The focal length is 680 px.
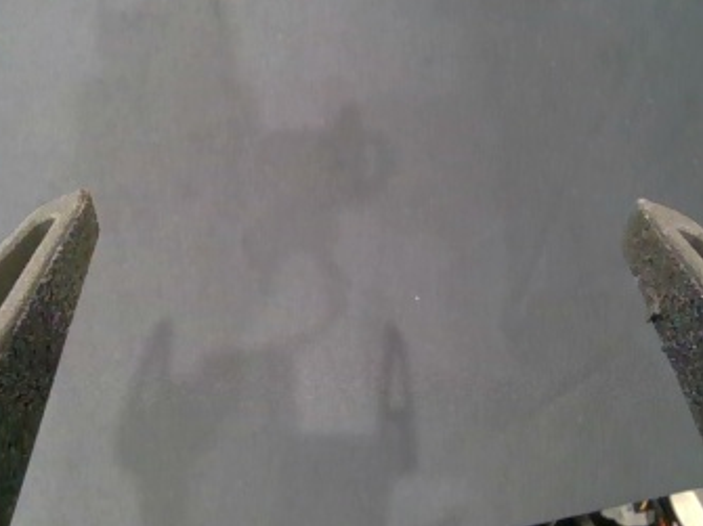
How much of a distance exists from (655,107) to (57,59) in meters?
0.302

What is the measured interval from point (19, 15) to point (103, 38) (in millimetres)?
41

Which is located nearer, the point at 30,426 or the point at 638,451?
the point at 30,426

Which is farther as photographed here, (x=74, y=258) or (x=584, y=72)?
(x=584, y=72)

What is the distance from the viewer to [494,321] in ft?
1.097

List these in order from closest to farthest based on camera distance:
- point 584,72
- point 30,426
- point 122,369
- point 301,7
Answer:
point 30,426 → point 122,369 → point 301,7 → point 584,72

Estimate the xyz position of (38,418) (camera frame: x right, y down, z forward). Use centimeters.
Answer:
(-4.6, 2.3, 9.7)

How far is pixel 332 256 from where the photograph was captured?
1.062 feet

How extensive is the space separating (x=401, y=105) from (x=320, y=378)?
0.139 metres

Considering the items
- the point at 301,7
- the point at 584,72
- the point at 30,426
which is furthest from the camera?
the point at 584,72

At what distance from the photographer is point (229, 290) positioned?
1.028ft

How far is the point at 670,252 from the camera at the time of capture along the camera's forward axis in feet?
0.369

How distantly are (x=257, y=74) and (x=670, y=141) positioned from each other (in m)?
0.216

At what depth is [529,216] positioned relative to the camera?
0.343 meters

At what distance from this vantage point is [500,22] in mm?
352

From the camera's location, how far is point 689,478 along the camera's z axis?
0.343 meters

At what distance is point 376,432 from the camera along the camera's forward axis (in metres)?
0.319

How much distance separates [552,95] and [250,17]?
0.519ft

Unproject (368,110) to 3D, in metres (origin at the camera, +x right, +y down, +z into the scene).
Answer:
(0.008, -0.076, 0.334)

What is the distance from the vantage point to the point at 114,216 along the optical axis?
30.7 centimetres

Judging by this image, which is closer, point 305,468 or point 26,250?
point 26,250

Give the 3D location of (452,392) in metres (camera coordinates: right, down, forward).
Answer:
(0.047, 0.061, 0.327)

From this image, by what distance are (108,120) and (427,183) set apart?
0.155 metres
